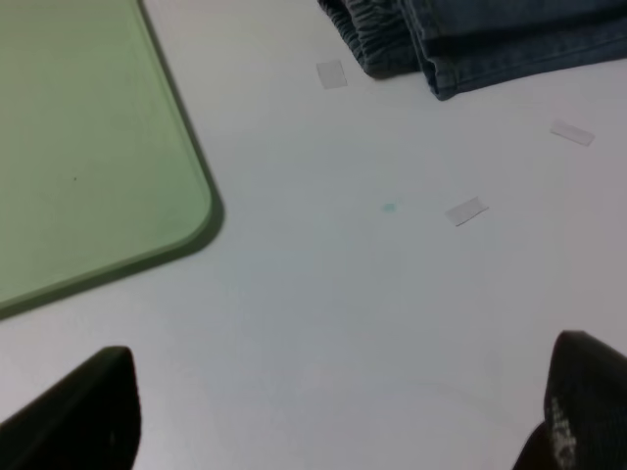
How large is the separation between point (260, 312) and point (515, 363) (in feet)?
0.50

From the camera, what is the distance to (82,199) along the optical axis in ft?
1.34

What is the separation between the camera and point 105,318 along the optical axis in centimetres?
36.8

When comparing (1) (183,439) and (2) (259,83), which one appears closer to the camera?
(1) (183,439)

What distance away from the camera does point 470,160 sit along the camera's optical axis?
0.42 m

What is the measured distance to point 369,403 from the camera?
33.8 cm

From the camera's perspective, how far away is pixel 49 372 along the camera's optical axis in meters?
0.35

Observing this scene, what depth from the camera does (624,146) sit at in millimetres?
425

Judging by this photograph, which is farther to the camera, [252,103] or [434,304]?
[252,103]

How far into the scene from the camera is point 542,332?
357 mm

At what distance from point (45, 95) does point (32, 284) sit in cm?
16.2

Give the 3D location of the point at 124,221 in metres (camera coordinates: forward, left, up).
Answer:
(0.400, 0.125, 0.009)

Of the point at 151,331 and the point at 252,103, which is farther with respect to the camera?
the point at 252,103

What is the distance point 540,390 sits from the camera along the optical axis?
33.9cm

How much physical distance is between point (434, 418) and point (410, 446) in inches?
0.80

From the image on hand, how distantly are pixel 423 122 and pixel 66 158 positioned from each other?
0.852 feet

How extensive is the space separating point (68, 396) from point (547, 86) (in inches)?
17.57

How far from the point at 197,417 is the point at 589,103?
0.35 metres

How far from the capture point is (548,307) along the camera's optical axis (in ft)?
1.20

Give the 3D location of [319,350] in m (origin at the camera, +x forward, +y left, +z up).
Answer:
(0.355, -0.005, -0.068)

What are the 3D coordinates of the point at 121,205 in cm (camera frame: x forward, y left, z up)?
(40.7, 12.9, 2.1)
